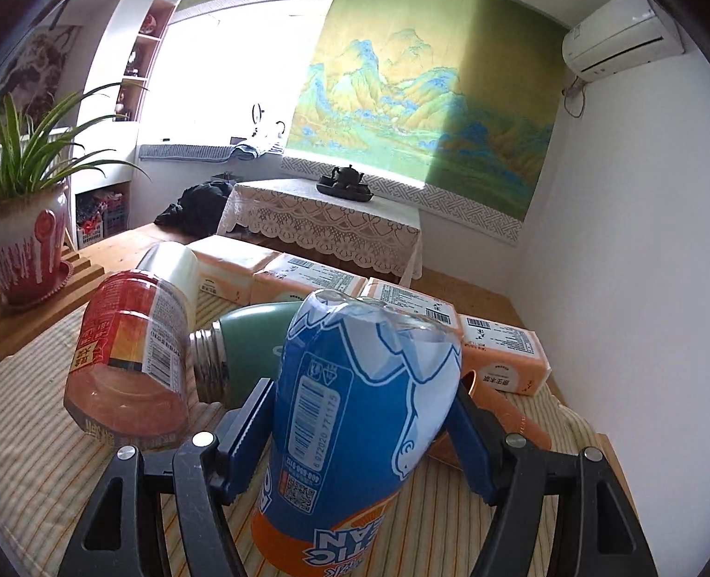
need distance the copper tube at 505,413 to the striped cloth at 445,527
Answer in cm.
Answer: 8.7 centimetres.
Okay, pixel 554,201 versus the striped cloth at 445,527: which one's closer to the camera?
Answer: The striped cloth at 445,527.
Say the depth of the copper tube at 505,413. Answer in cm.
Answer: 15.6 centimetres.
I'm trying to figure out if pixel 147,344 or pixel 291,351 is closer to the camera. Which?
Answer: Pixel 291,351.
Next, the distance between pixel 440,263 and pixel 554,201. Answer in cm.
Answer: 77.9 centimetres.
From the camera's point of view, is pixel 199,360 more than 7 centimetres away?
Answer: Yes.
